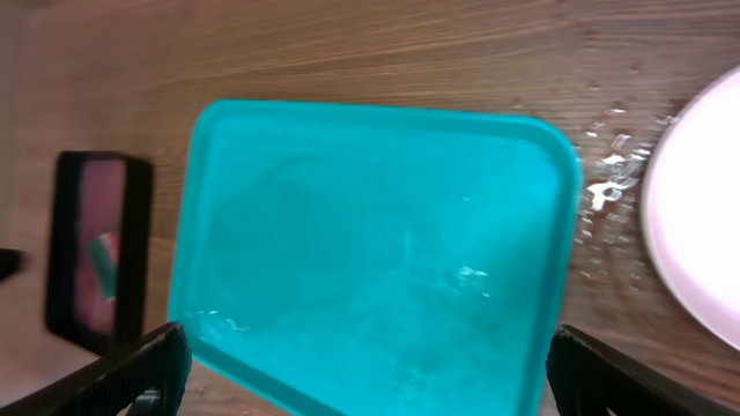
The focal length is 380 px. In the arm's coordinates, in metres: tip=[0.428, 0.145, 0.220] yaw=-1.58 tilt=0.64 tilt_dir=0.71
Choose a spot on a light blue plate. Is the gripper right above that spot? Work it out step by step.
Light blue plate: pixel (378, 217)
Where the gripper would land: (493, 260)
Gap right in the image ≈ -0.101 m
Gap up in the image ≈ 0.033 m
Image right, in the arm's axes = (cos(yaw), sin(yaw)) = (cos(-1.58), sin(-1.58)) = (-0.009, -1.000)
Image up, in the arm's axes = (-sin(yaw), cos(yaw)) = (1.000, -0.009)
Move = gap right · image right + gap up · image up = -0.101 · (-0.009, -1.000) + 0.033 · (1.000, -0.009) = (0.034, 0.101) m
Target = tip + move = (0.428, 0.145) + (0.034, 0.101) = (0.462, 0.246) m
Distance to move = √(0.034² + 0.101²) = 0.107 m
Lined up (within 0.02 m)? 0.107 ≥ 0.02, so no
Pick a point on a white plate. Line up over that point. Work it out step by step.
White plate: pixel (692, 179)
Where the gripper would land: (493, 260)
Gap right in the image ≈ 0.121 m
Gap up in the image ≈ 0.057 m
Image right, in the arm's axes = (cos(yaw), sin(yaw)) = (cos(-1.58), sin(-1.58)) = (-0.009, -1.000)
Image up, in the arm's axes = (-sin(yaw), cos(yaw)) = (1.000, -0.009)
Move = gap right · image right + gap up · image up = 0.121 · (-0.009, -1.000) + 0.057 · (1.000, -0.009) = (0.056, -0.122) m
Target = tip + move = (0.428, 0.145) + (0.056, -0.122) = (0.484, 0.023) m
Distance to move = √(0.056² + (-0.122)²) = 0.134 m
Lined up to begin with (within 0.02 m)? 0.134 ≥ 0.02, so no
